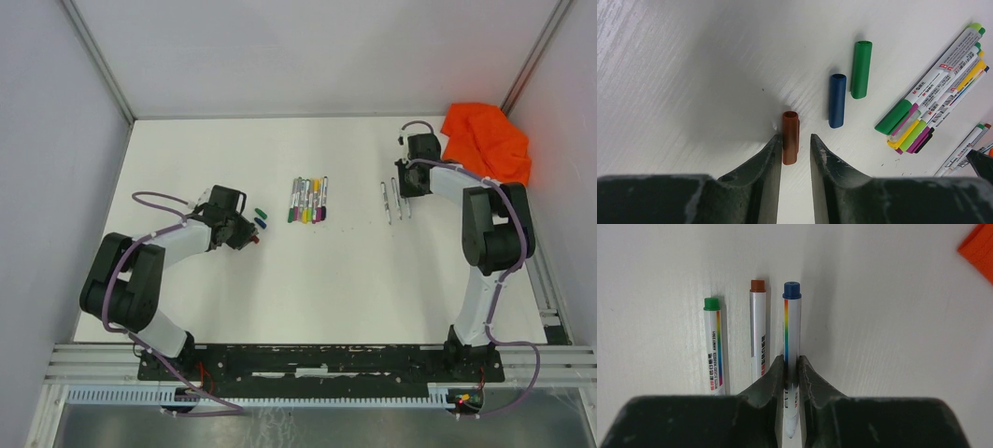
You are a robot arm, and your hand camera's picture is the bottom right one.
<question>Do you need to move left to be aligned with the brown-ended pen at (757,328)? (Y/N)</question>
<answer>Y</answer>
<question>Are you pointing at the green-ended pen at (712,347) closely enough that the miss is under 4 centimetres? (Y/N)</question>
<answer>N</answer>
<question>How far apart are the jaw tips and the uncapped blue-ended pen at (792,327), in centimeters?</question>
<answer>roughly 3.5 centimetres</answer>
